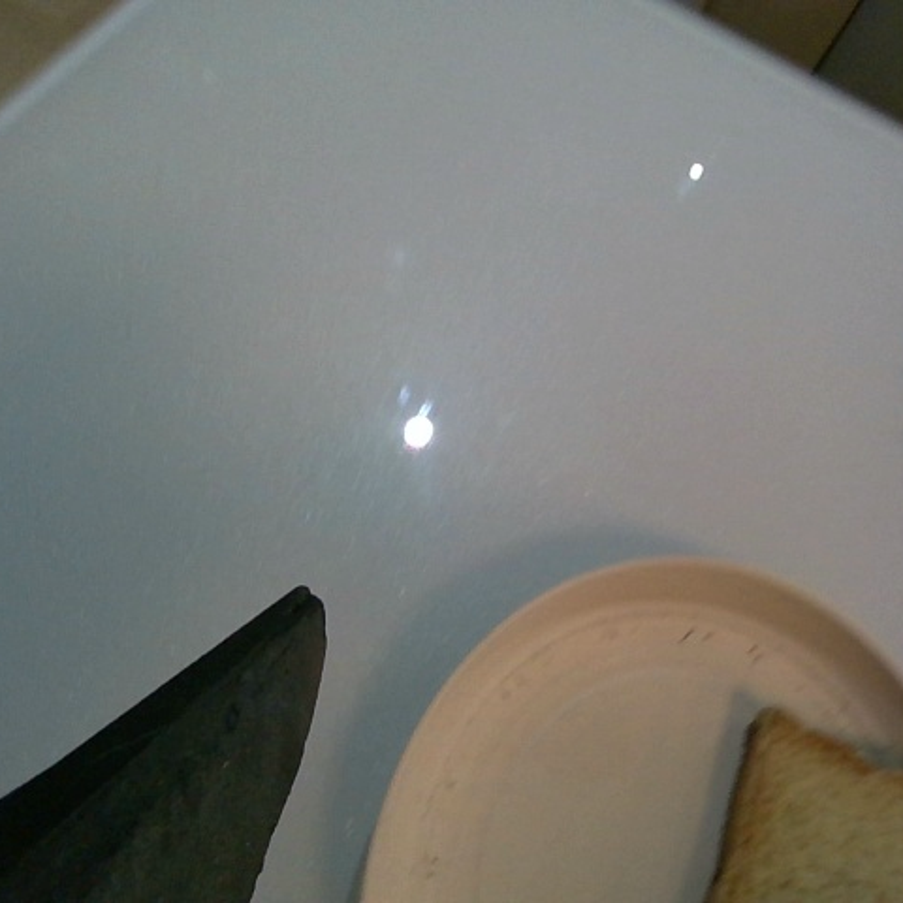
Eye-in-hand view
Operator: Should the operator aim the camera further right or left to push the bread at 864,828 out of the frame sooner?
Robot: left
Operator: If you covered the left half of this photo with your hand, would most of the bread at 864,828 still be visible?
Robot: yes
